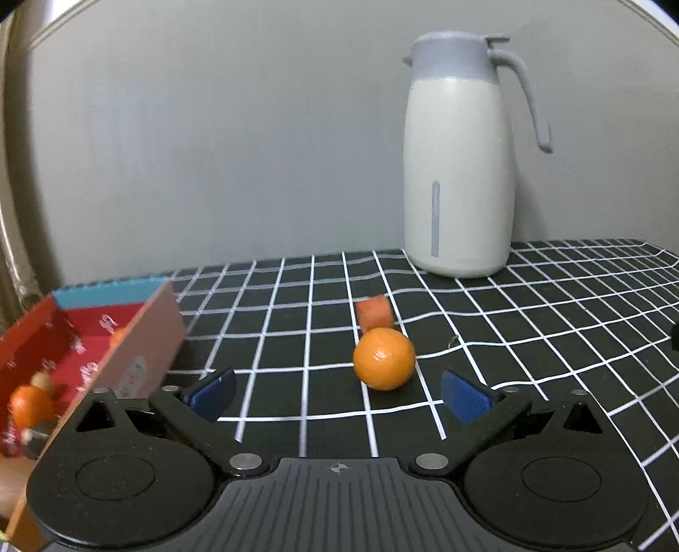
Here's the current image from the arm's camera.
Prompt: What's the 3D distance the point at (148, 263) to the point at (246, 71)? No need to be exact.
Response: 13 inches

Prompt: What's the 3D distance the point at (222, 330) to the point at (267, 447)? No need to be exact.
Response: 5 inches

Prompt: What's the 3D distance the point at (338, 152) to the point at (584, 169)? No need to be exact.
Response: 16 inches

Prompt: How far from the camera would you say the point at (338, 152) is? No need to be exact.
Response: 15 inches

Prompt: Is the point at (222, 330) more remote from the camera than the point at (584, 169)? Yes or no?
Response: no

Prompt: Which is closest to the camera between the point at (171, 334) and the point at (246, 71)?
Response: the point at (171, 334)

